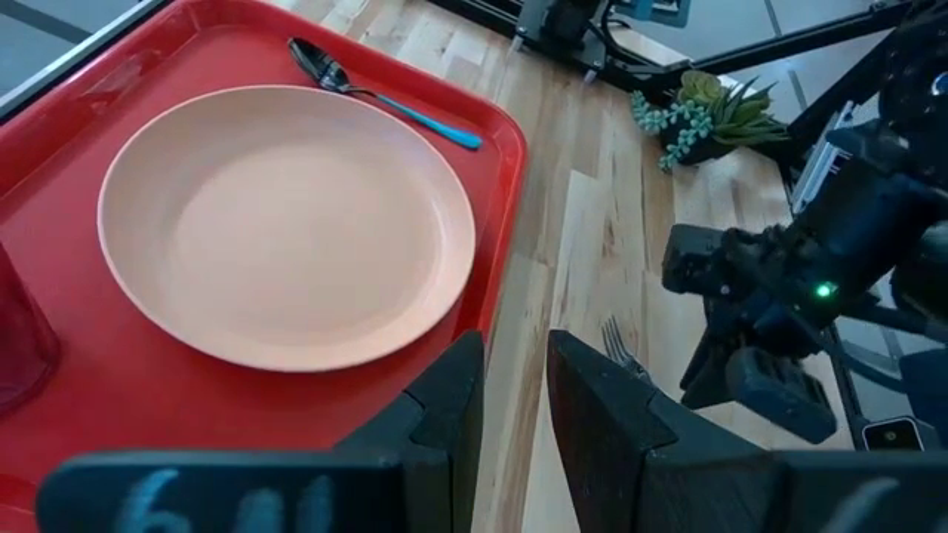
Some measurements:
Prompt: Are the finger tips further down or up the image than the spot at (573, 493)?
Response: up

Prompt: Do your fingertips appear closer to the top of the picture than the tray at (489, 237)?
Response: no

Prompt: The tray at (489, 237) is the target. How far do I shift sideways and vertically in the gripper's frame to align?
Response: 0.1 centimeters to the left, 6.4 centimeters down

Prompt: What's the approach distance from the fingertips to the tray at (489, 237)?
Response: approximately 31.8 centimeters

